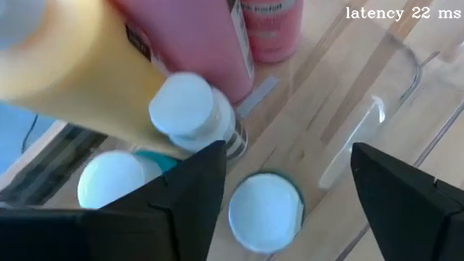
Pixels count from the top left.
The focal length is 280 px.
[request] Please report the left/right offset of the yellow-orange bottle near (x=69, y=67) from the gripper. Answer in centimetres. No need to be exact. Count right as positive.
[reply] -7
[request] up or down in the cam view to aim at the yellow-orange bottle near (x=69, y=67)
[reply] up
